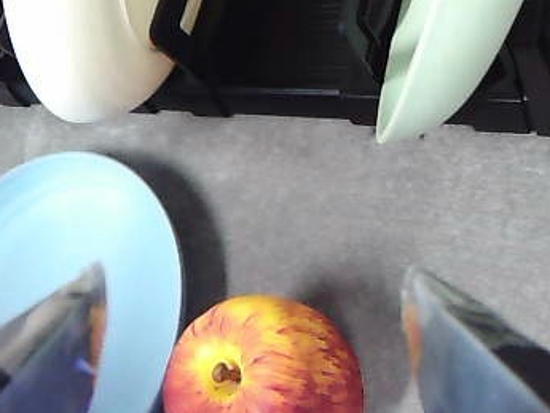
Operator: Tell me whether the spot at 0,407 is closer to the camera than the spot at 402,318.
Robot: yes
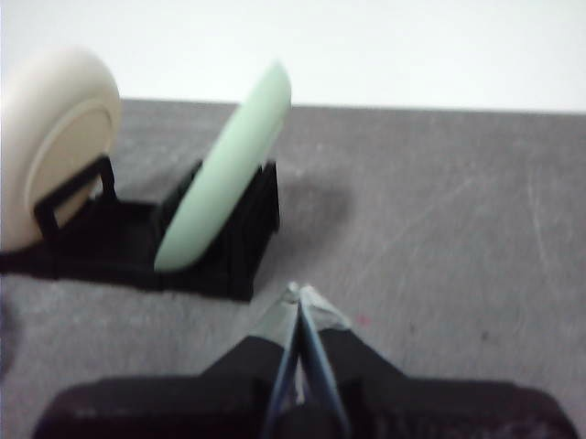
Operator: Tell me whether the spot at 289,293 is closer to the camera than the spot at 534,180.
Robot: yes
